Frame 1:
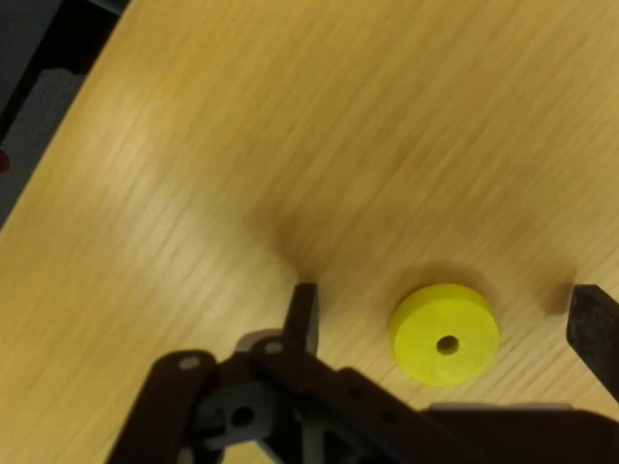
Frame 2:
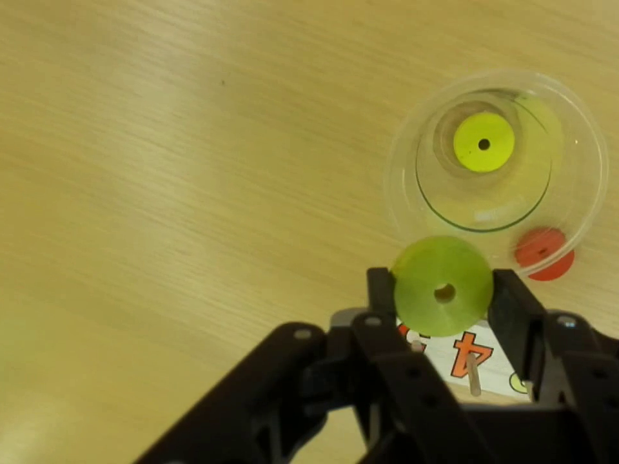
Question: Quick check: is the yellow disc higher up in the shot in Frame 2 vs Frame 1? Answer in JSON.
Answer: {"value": "yes"}

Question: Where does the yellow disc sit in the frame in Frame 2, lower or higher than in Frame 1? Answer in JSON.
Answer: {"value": "higher"}

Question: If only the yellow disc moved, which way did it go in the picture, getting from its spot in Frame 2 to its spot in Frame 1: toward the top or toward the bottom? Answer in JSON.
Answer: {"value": "toward the bottom"}

